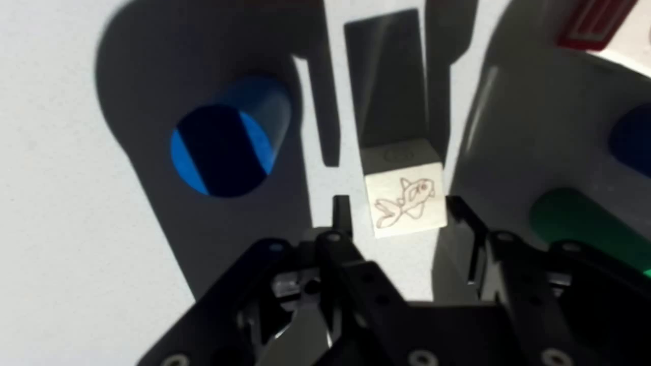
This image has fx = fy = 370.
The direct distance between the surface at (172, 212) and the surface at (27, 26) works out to 3.7 inches.
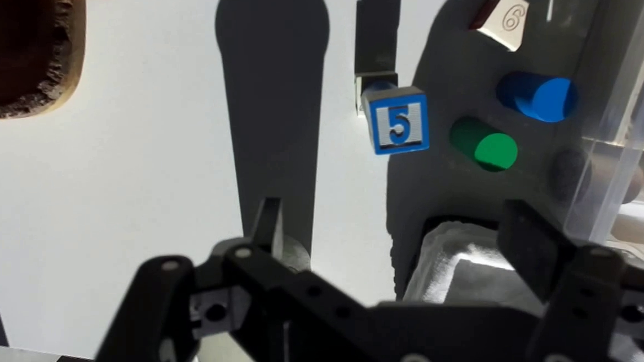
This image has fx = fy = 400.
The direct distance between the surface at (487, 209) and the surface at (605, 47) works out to 5.8 inches.
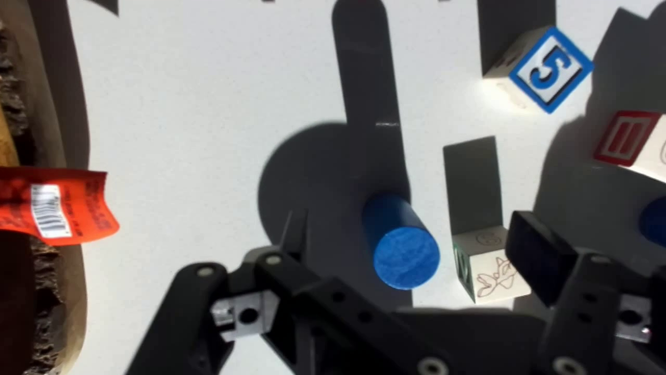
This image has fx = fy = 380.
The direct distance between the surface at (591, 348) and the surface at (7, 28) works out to 8.2 inches.
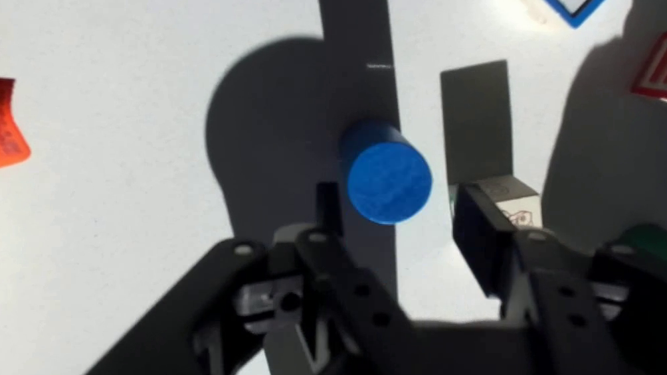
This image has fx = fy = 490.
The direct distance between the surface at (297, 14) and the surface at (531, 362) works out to 6.4 inches.
